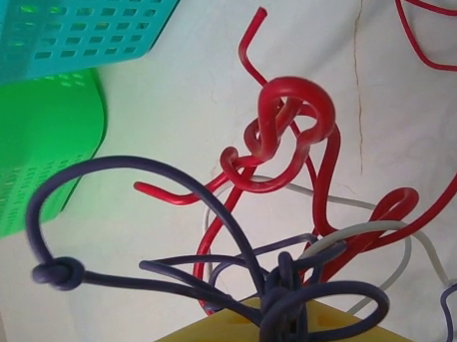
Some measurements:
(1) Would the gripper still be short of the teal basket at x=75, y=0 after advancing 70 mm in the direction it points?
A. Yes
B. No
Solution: A
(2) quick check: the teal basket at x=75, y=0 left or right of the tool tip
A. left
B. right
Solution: A
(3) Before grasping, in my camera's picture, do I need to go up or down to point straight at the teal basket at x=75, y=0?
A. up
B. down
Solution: A
